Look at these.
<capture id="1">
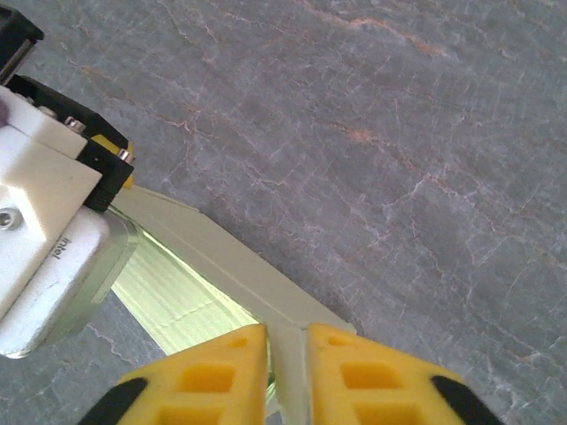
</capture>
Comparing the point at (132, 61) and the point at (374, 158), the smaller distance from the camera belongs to the point at (374, 158).
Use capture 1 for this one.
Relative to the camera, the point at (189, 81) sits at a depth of 316 millimetres.
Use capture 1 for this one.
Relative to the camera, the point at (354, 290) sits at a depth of 251 millimetres.
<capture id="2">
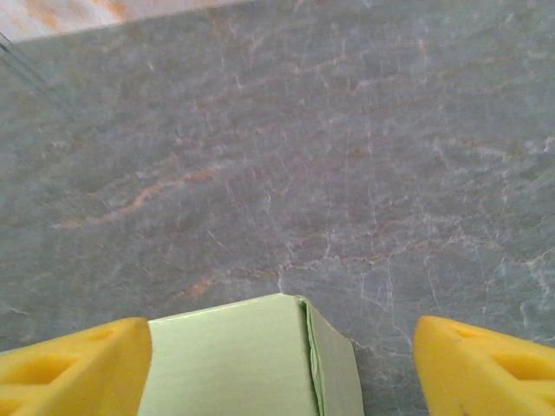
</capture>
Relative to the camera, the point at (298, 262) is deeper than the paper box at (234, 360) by 121 millimetres.
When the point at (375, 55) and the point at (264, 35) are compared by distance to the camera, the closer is the point at (375, 55).
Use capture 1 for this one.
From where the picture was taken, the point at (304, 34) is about 314 millimetres away.
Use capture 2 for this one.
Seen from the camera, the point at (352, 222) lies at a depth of 231 millimetres.
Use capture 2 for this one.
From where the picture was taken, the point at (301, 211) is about 247 millimetres away.
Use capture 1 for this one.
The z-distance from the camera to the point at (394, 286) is 249 millimetres.
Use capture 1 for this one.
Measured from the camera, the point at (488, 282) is 242 millimetres away.
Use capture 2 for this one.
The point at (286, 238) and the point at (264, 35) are 240 millimetres apart.
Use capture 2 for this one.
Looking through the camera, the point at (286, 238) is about 240 millimetres away.
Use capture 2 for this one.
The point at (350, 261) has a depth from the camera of 218 millimetres.
